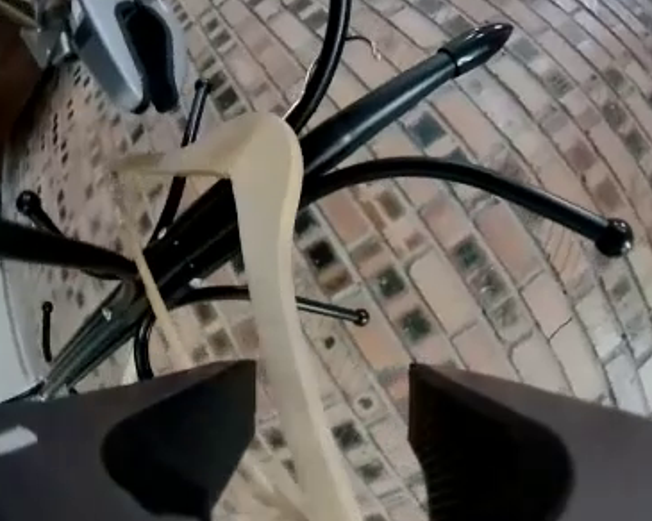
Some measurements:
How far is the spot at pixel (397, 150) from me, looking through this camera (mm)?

380mm

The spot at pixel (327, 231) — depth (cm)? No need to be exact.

41cm

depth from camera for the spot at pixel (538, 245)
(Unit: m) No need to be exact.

0.33m

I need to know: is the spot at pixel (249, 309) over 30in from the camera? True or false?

false

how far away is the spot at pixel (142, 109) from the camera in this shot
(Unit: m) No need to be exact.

0.15m

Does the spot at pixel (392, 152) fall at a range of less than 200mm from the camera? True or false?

false

